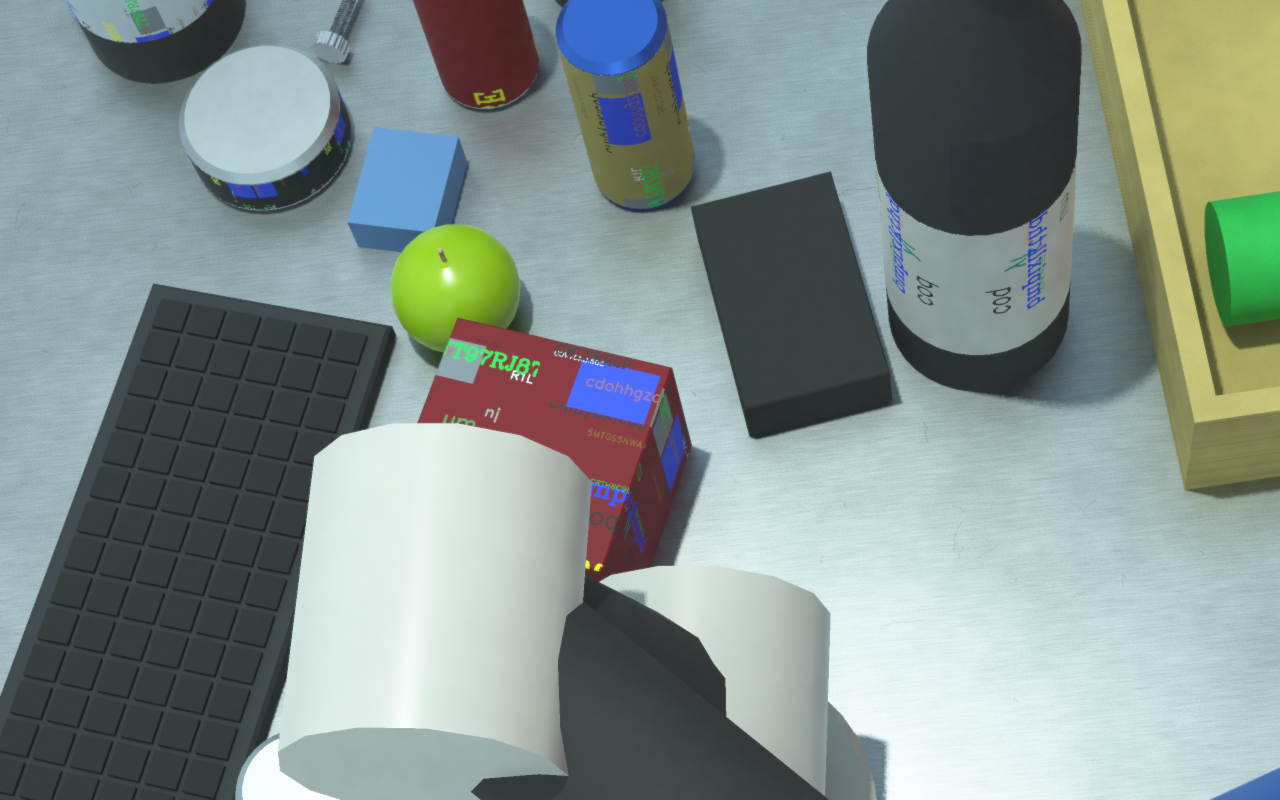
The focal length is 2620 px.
What distance separates the can at (265, 127) from the camera? A rough figure will do. Tell me briefly. -> I'd say 1.3 meters.
How far away from the viewer does the bolt at (334, 39) sit? A rough figure will do. Tell me briefly. -> Approximately 1.4 meters.
Guess how far the spot at pixel (439, 418) is from the lens. A rough figure will do. Tell me briefly. -> Estimated at 1.2 meters.
Is the keyboard at (183, 553) in excess of 0.74 meters from the lens? -> Yes
